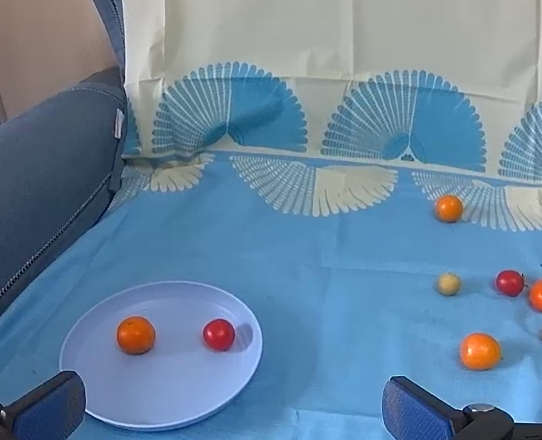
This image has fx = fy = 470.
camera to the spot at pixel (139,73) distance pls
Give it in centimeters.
75.0 cm.

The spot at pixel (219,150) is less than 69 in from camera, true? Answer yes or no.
Yes.

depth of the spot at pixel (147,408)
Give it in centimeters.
37.7 cm.

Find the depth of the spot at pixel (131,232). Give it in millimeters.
633 mm.

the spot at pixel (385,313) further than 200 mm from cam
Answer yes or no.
Yes.

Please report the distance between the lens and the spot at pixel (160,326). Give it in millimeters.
467 mm.

